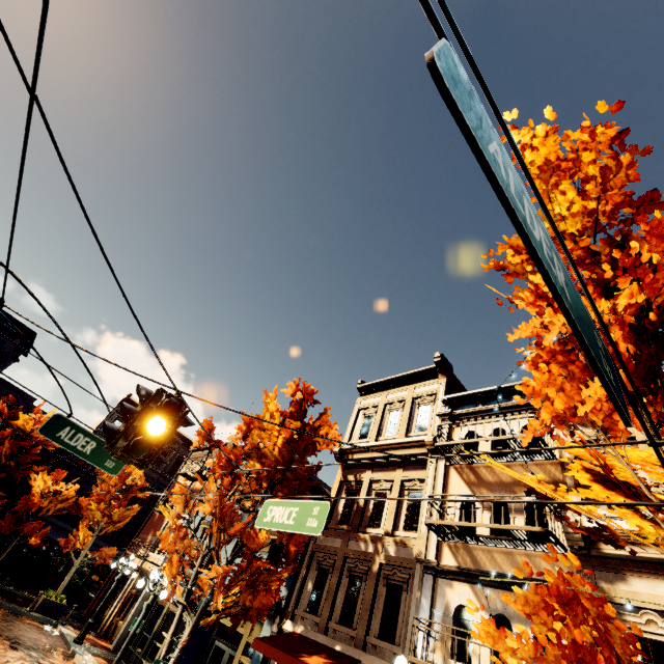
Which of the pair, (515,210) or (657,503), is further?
(657,503)

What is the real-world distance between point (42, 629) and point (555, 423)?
23902mm

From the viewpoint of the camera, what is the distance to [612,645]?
3.39m

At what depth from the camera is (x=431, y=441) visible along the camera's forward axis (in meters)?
12.5

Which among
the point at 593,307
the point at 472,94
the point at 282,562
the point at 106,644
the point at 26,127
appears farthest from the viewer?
the point at 106,644

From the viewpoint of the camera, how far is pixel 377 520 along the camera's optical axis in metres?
12.7

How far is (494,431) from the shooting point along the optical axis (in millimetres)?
11812

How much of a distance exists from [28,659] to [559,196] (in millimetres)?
20842

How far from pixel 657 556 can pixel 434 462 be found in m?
6.17

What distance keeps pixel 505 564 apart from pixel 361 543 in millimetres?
4939

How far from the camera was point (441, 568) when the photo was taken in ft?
31.6

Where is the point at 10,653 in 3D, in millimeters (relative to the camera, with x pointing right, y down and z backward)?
(-11221, 11221, -11602)

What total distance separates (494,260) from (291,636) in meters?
12.6

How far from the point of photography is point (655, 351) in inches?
172

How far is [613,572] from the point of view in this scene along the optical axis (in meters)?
7.17

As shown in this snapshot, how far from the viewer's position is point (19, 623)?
1512 centimetres

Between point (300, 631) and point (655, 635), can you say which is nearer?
point (655, 635)

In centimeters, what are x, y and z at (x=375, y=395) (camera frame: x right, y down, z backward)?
(226, 335, -1741)

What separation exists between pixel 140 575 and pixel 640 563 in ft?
83.8

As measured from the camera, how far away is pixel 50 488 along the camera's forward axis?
19.9 meters

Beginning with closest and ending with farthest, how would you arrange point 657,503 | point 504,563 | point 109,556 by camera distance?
point 657,503 < point 504,563 < point 109,556

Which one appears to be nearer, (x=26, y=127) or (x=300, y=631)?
(x=26, y=127)

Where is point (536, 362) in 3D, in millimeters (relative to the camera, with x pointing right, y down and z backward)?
(3650, 545, -5914)
